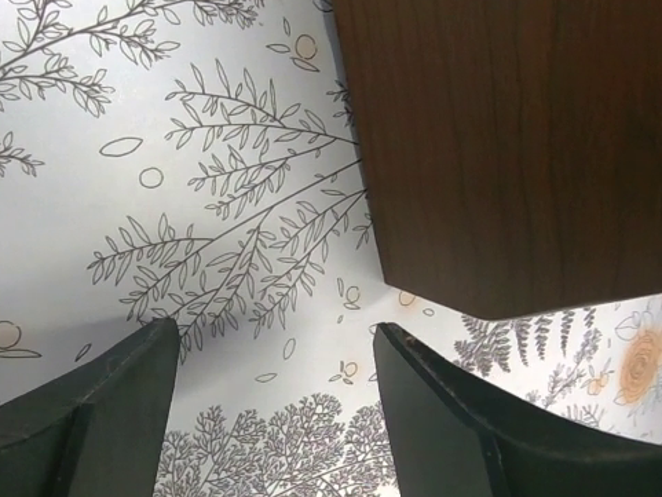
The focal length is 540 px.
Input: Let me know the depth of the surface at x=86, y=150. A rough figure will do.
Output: 133mm.
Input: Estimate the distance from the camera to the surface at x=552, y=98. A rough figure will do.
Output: 119mm.
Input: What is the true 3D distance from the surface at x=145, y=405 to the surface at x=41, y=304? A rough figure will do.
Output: 44mm.
